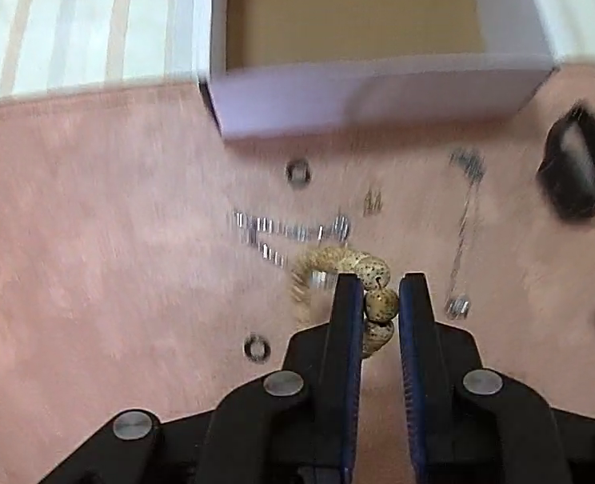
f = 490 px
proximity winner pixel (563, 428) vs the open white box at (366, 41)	pixel (563, 428)
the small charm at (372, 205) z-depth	0.268 m
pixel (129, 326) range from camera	0.254 m
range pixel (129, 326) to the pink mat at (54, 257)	0.060 m
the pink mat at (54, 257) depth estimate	0.259 m
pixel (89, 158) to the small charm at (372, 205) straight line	0.167 m
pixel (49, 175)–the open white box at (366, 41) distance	0.213 m
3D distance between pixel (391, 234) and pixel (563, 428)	0.201 m
